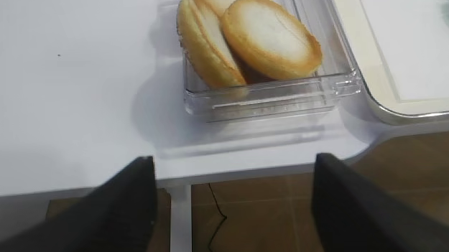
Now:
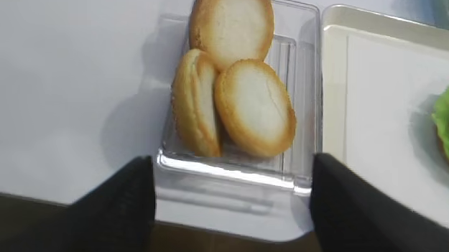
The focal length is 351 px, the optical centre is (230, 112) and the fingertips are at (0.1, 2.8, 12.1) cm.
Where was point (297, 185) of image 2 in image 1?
[341, 93]
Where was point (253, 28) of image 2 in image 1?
out of view
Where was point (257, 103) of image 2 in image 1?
[270, 31]
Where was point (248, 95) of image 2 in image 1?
[258, 25]
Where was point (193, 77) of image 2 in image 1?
[193, 9]
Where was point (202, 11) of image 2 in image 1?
out of view
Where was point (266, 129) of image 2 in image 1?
[288, 51]
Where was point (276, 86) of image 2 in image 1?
[286, 17]
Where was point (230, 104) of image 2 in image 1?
[241, 33]
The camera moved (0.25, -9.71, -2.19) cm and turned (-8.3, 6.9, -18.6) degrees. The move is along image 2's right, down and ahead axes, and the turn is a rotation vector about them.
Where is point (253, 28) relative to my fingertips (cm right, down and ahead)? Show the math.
Same point in image 1: out of view, so can't triangulate
Depth ≈ 35.6 cm
Right of the camera = (x − centre x) × depth / focal length = (253 − 230) × 35.6 / 351 = 2.3 cm
Down from the camera = (y − centre y) × depth / focal length = (28 − 112) × 35.6 / 351 = -8.5 cm
Offset = (right, down, depth) − fingertips = (2.3, -8.5, 35.6) − (0.1, 2.8, 12.1) = (2.2, -11.3, 23.5) cm
Between the fingers? no
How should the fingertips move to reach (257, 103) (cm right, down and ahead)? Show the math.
Same point in image 1: (270, 31)
Lens distortion: small
Corrected for the turn = (270, 31) rotated by (8.3, -6.9, 18.6) degrees = (262, -12)
Parallax in y = -12 − 103 = -115 px
Pixels from centre = -12 − 112 = -124 px
Depth = (focal length × move down − pixels from centre × move ahead) / parallax = (351 × (-9.71) − (-124) × (-2.19)) / (-115) = (-3408.21 − 271.56) / (-115) = -3679.77 / (-115) = 32.0 cm
Right of the camera = (x − centre x) × depth / focal length = (257 − 230) × 32.0 / 351 = 2.5 cm
Down from the camera = (y − centre y) × depth / focal length = (103 − 112) × 32.0 / 351 = -0.8 cm
Offset = (right, down, depth) − fingertips = (2.5, -0.8, 32.0) − (0.1, 2.8, 12.1) = (2.4, -3.6, 19.9) cm
Between the fingers? no
